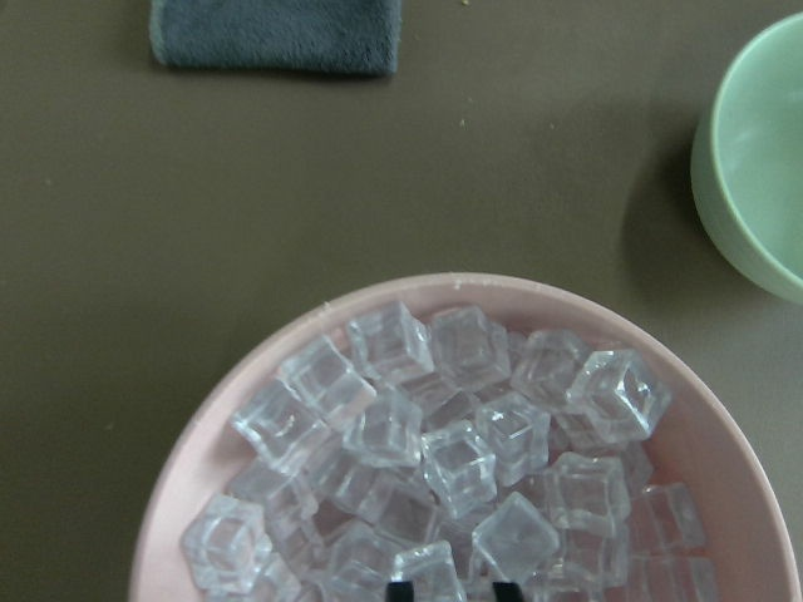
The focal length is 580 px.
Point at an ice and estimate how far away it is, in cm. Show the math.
Location: (389, 339)
Edges: (352, 357), (427, 332)
Apparent span = √((427 − 352)² + (357 − 332)²) = 79 px
Actual span ≈ 2.8 cm
Distance = focal length × actual span ÷ apparent span = 580 × 2.8 ÷ 79 = 20.6 cm
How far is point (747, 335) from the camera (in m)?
0.288
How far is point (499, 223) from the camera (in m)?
0.294
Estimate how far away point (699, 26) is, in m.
0.316
